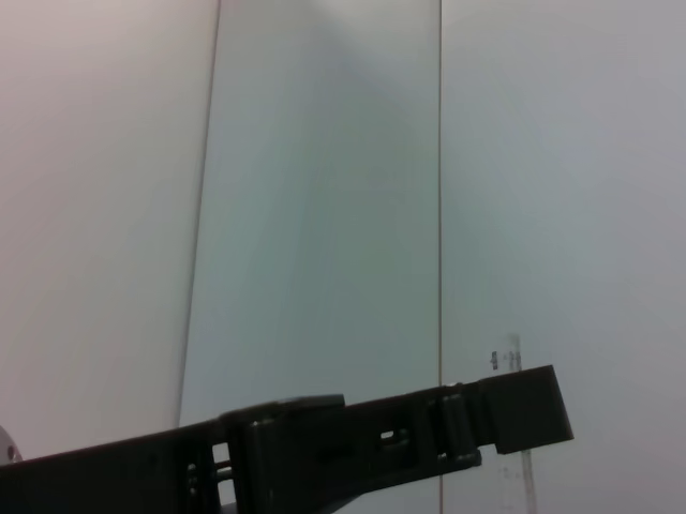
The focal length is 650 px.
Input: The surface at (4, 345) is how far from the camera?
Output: Around 28.0 in
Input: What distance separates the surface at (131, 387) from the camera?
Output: Around 31.3 in
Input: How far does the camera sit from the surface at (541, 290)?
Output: Around 20.0 in
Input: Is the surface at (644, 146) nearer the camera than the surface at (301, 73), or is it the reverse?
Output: The surface at (644, 146)
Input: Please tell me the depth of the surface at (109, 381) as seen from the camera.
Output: Around 30.6 in
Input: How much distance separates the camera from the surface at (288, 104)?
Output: Around 31.8 in
